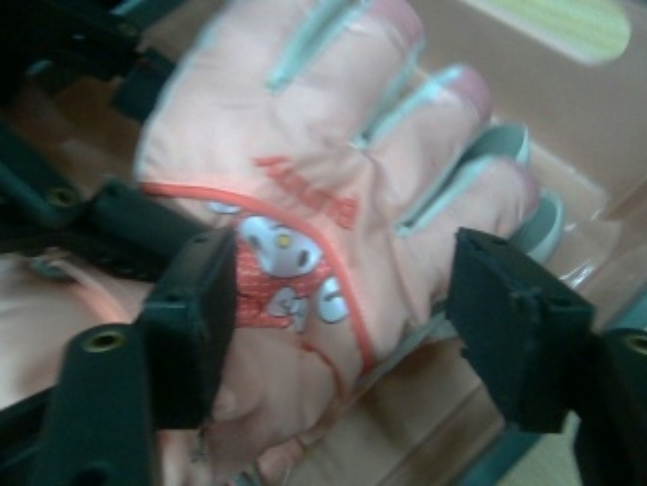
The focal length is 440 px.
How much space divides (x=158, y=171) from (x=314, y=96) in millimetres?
47

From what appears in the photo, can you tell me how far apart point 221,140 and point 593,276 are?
6.36 inches

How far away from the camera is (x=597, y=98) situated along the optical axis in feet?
0.568

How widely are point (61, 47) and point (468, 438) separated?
0.193 meters

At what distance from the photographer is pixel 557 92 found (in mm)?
186

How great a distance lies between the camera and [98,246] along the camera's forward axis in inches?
3.38

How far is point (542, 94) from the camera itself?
192 mm

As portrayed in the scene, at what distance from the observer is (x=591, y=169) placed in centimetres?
19.7

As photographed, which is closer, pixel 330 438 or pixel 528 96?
pixel 330 438

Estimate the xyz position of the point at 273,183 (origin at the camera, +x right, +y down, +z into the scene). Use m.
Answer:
(-0.013, -0.016, 0.116)

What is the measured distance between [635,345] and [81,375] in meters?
0.081

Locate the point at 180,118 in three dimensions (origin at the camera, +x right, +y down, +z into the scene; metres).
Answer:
(-0.039, -0.034, 0.119)

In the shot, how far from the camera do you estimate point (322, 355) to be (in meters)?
0.116

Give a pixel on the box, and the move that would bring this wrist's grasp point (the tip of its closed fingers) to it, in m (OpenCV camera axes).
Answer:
[601,130], offset (0.108, -0.051, 0.068)

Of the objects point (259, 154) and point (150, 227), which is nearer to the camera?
point (150, 227)

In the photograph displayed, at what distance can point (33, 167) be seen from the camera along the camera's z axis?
93mm

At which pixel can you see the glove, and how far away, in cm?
(326, 173), 11.8 cm

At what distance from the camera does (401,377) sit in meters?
0.179
